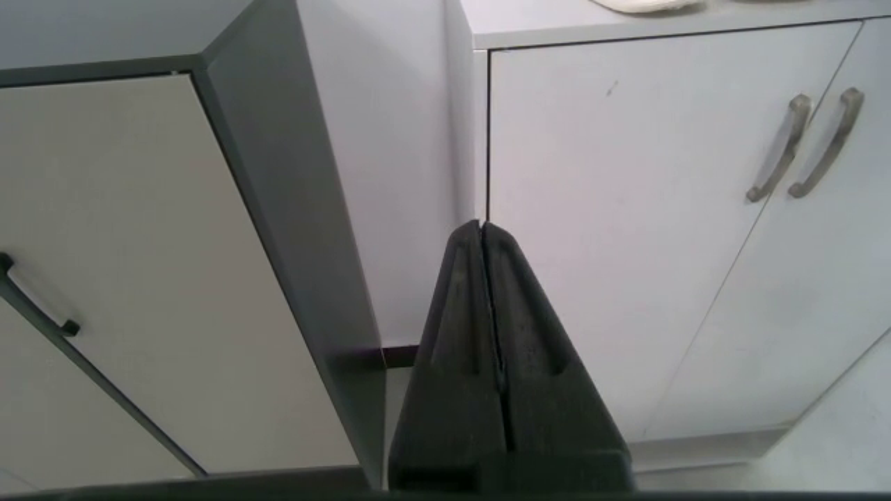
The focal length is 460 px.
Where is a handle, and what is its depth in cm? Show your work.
Pixel: (852, 96)
Opposite edges: (799, 198), (859, 90)
Size in the image = √((859 − 799)² + (198 − 90)²) = 124 px
Real size ≈ 6.7 cm
Depth = focal length × real size ÷ size in the image = 460 × 6.7 ÷ 124 = 24.9 cm
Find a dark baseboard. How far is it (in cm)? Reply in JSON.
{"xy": [397, 354], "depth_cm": 71.8}
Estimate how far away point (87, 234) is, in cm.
28.2
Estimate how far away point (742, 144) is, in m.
0.26
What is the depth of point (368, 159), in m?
0.49
